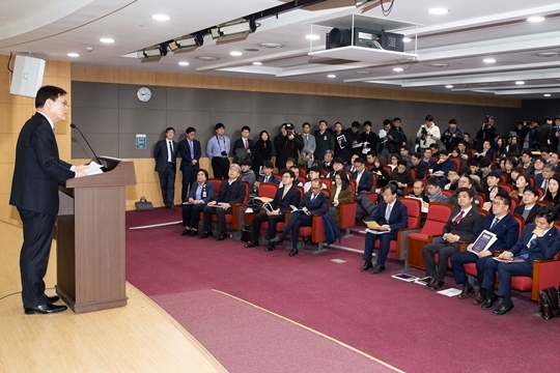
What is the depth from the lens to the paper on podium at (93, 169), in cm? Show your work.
Edges: (84, 170), (103, 170)
Physical size parallel to the image plane ~ 11.9 cm
Apparent size = 103 - 84 = 19 px
Focal length ~ 580 px
Distance from the camera = focal length * physical size / apparent size = 580 * 11.9 / 19 = 363.3 cm
